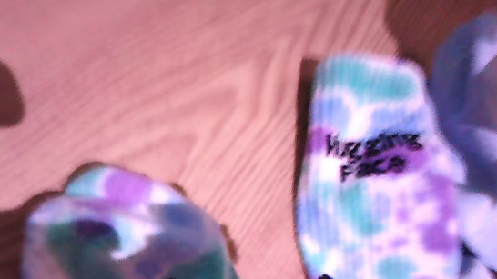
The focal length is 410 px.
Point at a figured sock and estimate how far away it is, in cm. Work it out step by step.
Location: (375, 209)
Endpoints: (296, 212), (454, 202)
Size in the image = sqrt((454 - 296)^2 + (212 - 202)^2) = 158 px
Real size: about 7.4 cm
Depth = focal length * real size / size in the image = 410 * 7.4 / 158 = 19.2 cm
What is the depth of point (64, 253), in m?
0.136
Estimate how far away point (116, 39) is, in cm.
18.0
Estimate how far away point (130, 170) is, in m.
0.175
